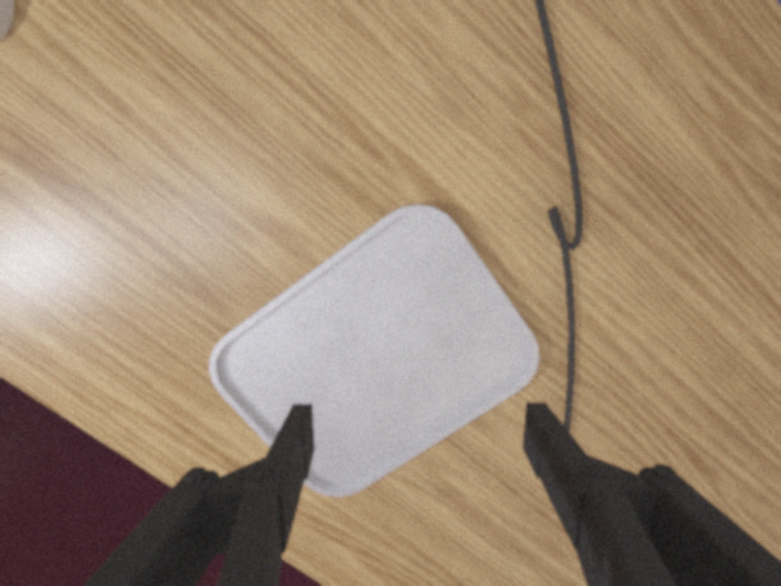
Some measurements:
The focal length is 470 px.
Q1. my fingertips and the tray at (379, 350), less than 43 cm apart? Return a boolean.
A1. True

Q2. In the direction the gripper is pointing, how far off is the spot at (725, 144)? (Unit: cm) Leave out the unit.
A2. 22.7

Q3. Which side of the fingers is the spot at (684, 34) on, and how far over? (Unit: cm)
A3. right 19.4

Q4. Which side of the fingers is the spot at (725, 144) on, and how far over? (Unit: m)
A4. right 0.237

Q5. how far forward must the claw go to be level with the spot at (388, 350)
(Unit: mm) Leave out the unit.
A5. 226

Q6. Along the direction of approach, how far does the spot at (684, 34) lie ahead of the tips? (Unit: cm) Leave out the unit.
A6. 22.7

